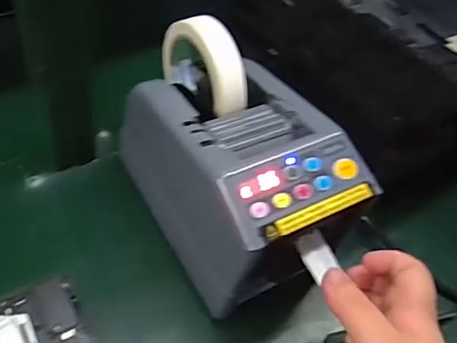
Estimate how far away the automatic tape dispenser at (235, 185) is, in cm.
37.0
